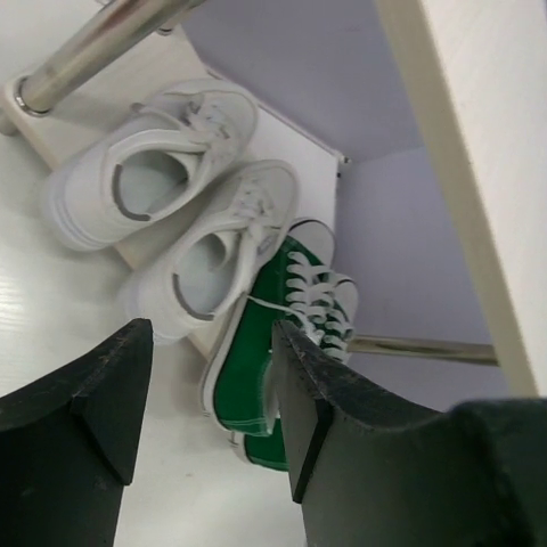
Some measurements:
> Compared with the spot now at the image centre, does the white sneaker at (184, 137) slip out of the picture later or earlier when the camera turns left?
later
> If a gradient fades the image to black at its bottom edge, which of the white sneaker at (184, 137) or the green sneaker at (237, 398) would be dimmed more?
the green sneaker
